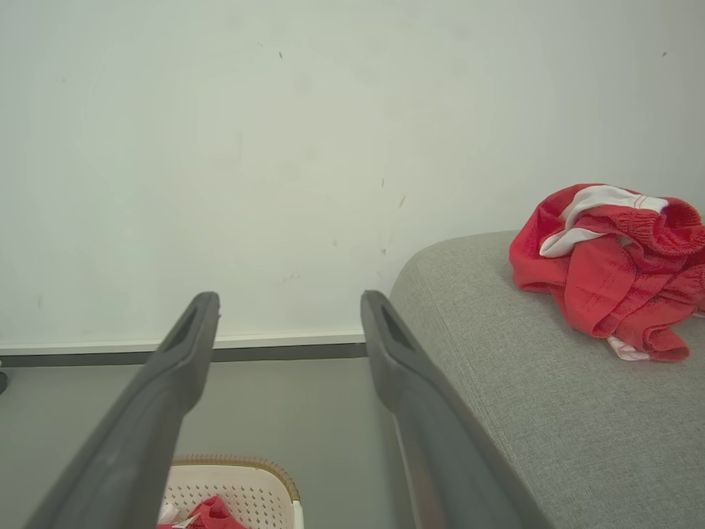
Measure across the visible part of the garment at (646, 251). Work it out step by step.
Physical size ≈ 11.9 cm
Endpoints: (608, 340), (670, 198)
Size in pixels = √((670 - 608)² + (340 - 198)²) = 155 px
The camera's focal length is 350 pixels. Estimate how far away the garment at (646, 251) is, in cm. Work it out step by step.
Distance from the camera = focal length · physical size / size in pixels = 350 · 11.9 / 155 = 26.9 cm
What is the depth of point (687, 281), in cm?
24.8
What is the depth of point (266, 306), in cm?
73.8
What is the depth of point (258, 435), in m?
0.651
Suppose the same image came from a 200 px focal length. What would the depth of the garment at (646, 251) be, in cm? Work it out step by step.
Distance from the camera = focal length · physical size / size in pixels = 200 · 11.9 / 155 = 15.4 cm
